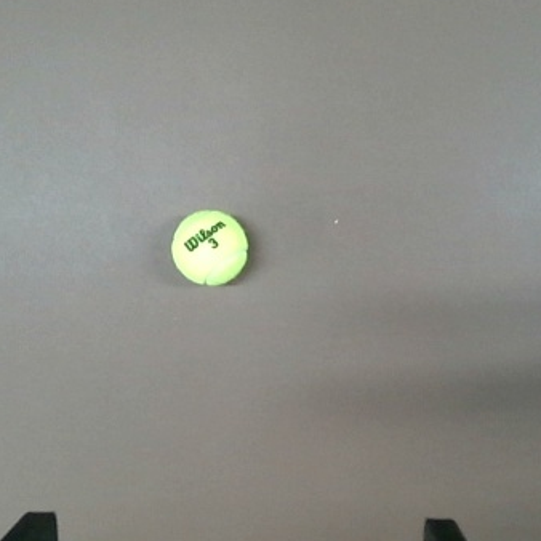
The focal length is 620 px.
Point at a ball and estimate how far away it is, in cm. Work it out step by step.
Location: (208, 240)
Endpoints: (172, 248), (247, 248)
Size in the image = 247 - 172 = 75 px
True size ≈ 6.7 cm
Depth = focal length · true size / size in the image = 620 · 6.7 / 75 = 55.4 cm
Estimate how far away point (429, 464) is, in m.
0.63
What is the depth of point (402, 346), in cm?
61.9
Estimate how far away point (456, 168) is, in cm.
60.0
